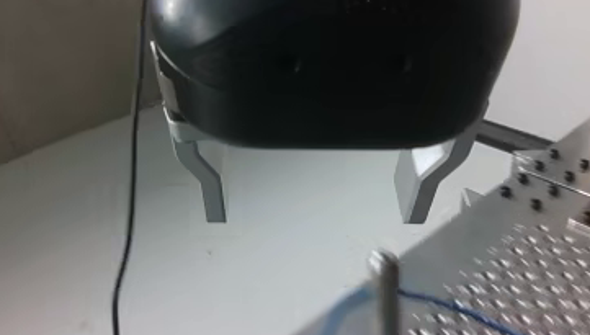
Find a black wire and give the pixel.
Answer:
(129, 219)

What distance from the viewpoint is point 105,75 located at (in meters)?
2.081

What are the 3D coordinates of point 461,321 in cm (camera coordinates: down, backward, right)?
(10.9, -35.4, 11.8)

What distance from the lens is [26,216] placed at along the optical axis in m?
1.763

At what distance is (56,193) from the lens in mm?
1875

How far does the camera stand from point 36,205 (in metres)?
1.820

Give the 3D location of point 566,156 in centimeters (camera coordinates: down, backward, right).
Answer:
(-1.1, -51.7, 27.6)

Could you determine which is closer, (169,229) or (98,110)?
(169,229)

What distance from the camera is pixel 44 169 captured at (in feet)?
6.724

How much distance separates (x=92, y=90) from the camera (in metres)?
2.076

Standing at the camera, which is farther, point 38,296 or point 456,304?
point 38,296

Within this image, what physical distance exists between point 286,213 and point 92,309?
2.146ft

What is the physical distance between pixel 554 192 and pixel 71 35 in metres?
1.878

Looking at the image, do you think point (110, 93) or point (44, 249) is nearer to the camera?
point (44, 249)

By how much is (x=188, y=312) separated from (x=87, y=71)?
1.188 m

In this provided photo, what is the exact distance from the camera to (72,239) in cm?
162.7

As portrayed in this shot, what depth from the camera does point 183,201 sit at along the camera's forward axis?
175.7 centimetres

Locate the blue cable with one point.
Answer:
(451, 306)

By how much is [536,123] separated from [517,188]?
0.242m
